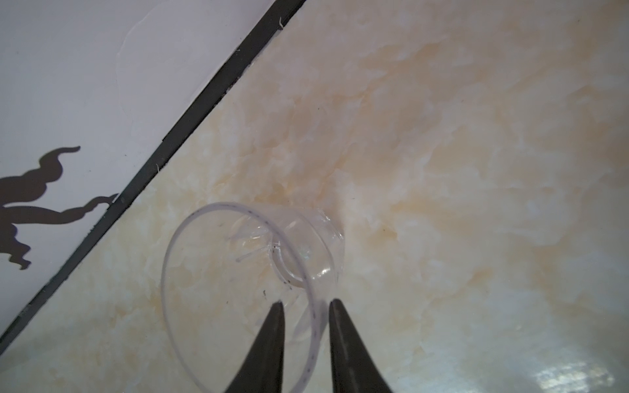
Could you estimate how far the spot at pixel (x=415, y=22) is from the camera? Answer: 15 cm
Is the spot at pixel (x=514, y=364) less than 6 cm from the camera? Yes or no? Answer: no
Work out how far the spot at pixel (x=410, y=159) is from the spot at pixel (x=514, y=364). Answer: 13 cm
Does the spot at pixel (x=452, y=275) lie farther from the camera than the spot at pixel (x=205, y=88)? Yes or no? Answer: no
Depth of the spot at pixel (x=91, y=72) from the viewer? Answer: 19 cm
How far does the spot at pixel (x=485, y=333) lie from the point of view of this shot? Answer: 13 cm
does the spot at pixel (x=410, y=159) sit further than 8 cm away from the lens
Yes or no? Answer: yes
